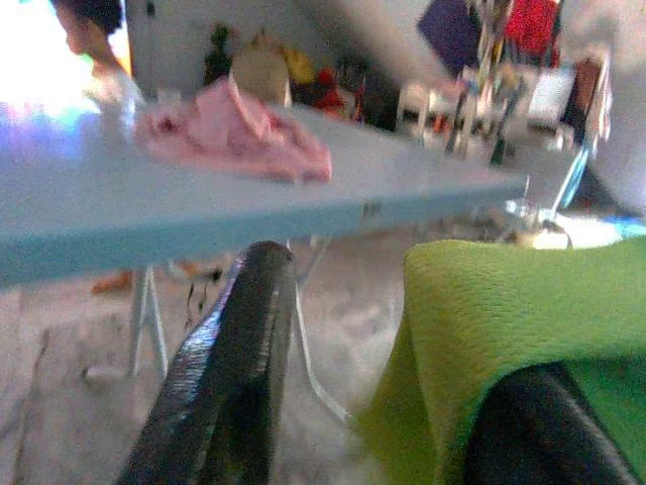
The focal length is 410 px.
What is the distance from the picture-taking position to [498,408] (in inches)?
2.36

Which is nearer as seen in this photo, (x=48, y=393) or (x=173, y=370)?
(x=173, y=370)

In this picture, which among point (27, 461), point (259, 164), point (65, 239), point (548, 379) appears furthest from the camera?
point (27, 461)

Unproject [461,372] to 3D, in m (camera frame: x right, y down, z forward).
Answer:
(0.021, 0.021, 0.065)

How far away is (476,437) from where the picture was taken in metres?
0.063

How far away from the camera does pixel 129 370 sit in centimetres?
92.3

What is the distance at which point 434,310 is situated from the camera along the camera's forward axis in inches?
3.06

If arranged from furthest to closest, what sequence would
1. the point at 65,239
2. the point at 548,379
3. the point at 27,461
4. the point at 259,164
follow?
1. the point at 27,461
2. the point at 259,164
3. the point at 65,239
4. the point at 548,379

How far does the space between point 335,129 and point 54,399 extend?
3.056 feet

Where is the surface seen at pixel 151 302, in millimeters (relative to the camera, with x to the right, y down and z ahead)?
(-343, 120, 795)

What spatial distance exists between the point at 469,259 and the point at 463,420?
3.4cm

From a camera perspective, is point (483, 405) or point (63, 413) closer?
point (483, 405)

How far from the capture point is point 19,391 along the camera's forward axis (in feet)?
3.286

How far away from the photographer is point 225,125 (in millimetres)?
522

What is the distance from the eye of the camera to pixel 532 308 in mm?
68

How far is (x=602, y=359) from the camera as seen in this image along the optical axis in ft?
0.204

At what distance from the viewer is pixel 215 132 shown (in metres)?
0.523

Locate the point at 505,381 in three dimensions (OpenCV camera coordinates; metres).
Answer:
(0.026, 0.021, 0.060)

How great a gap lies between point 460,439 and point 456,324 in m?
0.018

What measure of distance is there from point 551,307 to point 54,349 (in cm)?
137.0

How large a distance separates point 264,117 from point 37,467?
87.2 cm

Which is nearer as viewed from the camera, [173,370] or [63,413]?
[173,370]

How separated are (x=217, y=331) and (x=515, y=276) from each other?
0.179 feet
